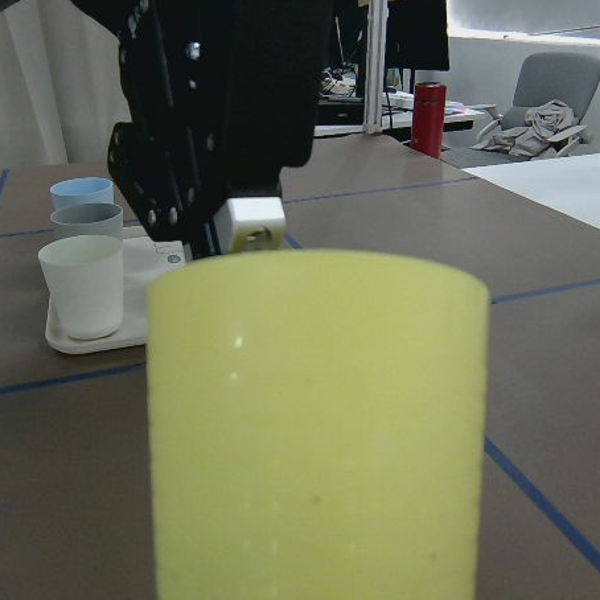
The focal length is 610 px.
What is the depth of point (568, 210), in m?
1.20
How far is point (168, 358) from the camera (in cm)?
11.8
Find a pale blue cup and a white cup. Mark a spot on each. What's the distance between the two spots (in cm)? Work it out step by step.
Pale blue cup: at (78, 190), depth: about 76.2 cm
White cup: at (81, 266), depth: about 54.1 cm
Offset across the image: about 12.3 cm
Depth offset = 76.2 - 54.1 = 22.1 cm
Distance = sqrt(offset across the image^2 + depth offset^2) = sqrt(12.3^2 + 22.1^2) = 25.3 cm
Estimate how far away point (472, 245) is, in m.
0.78
